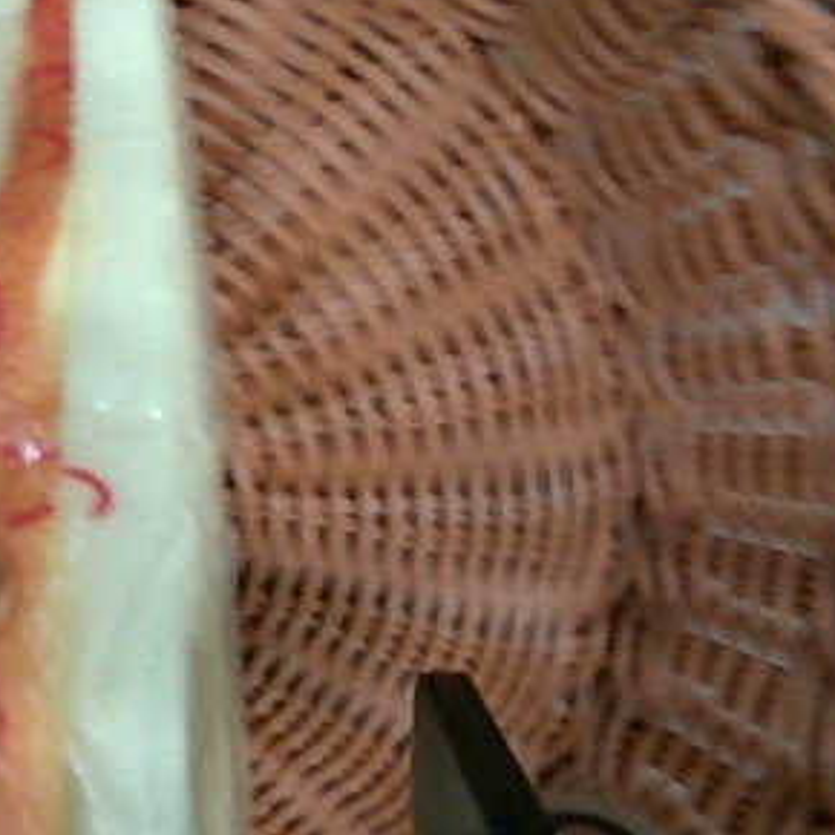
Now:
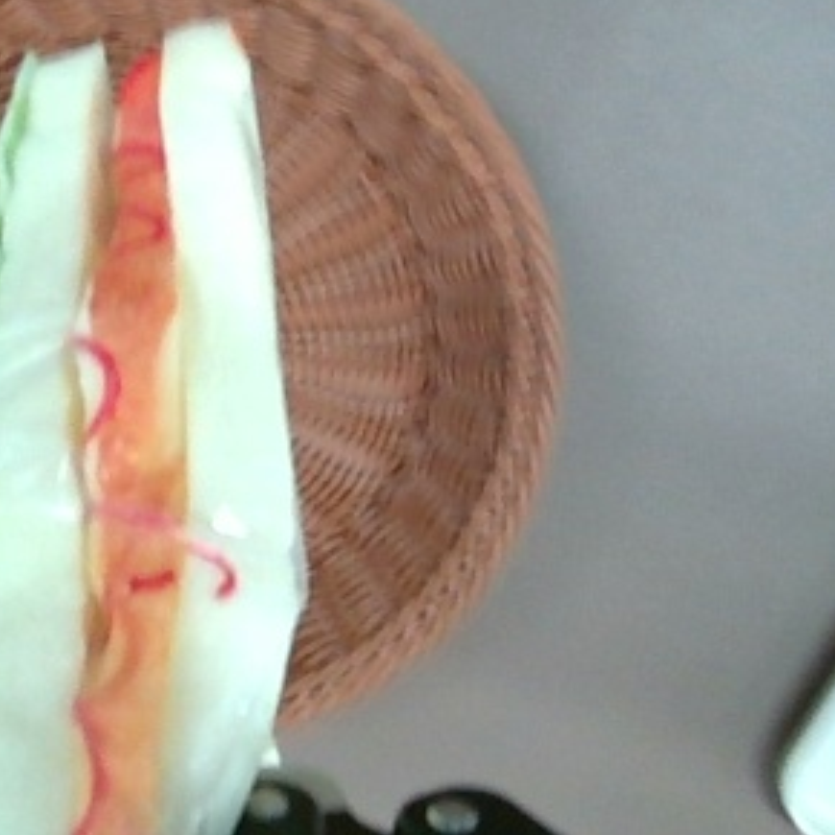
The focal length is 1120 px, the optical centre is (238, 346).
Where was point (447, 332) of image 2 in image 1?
[683, 500]
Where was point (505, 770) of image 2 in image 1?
out of view
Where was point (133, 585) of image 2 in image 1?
moved
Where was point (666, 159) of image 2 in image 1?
out of view
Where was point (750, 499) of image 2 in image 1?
out of view
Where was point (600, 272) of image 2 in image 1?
out of view
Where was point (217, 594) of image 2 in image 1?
moved
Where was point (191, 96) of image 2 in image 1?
moved
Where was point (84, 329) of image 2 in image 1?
moved
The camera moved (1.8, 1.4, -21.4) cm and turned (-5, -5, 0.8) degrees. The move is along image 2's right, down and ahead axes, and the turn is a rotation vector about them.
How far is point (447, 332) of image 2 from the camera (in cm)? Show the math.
Same point in image 1: (683, 500)
Lens distortion: small
Without the rotation = (683, 500) rotated by (5, 5, -0.8) degrees = (798, 398)
Shift in x = 798 - 447 = 351 px
Pixels from centre = 798 - 238 = 560 px
Depth = (focal length * move right - pixels from centre * move ahead) / shift = (1120 * 1.8 - 560 * (-21.4)) / 351 = (2016 - (-11984)) / 351 = 14000 / 351 = 39.9 cm
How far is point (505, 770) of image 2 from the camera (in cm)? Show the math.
Same point in image 1: out of view, so can't triangulate
Depth: about 46.6 cm
